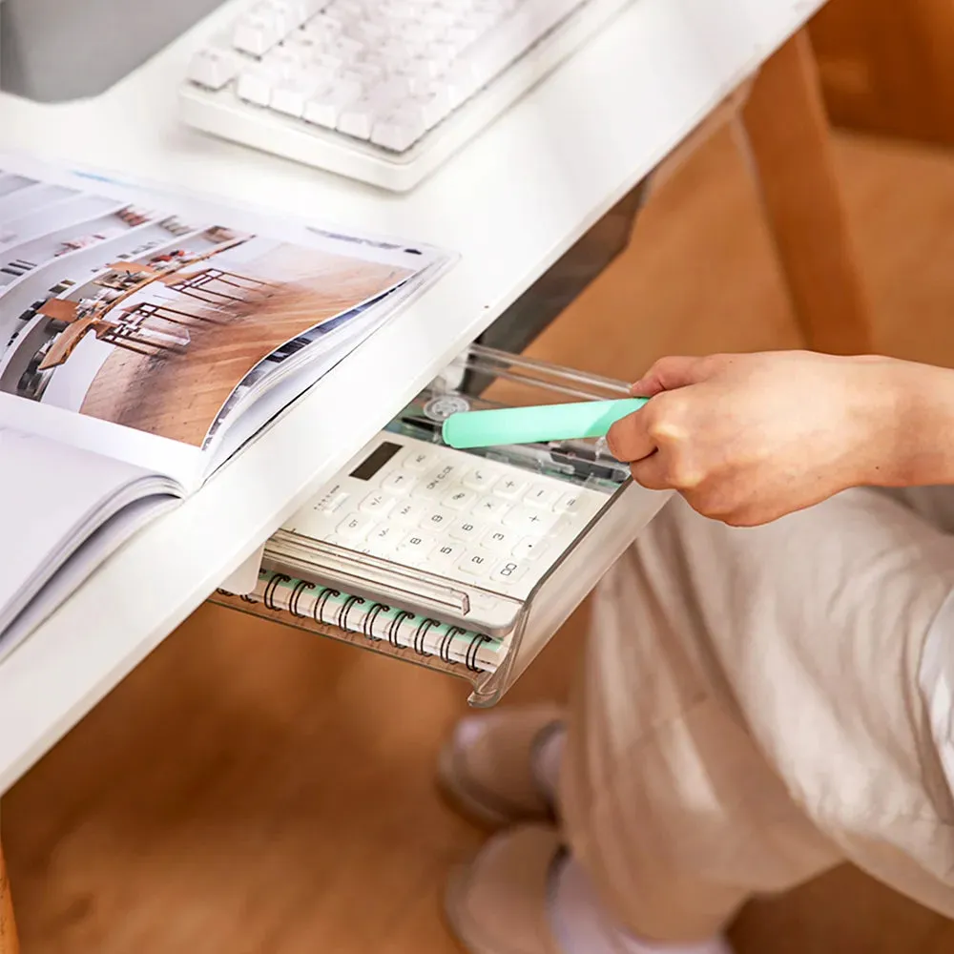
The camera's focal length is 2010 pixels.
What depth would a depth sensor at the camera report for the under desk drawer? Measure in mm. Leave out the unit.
916
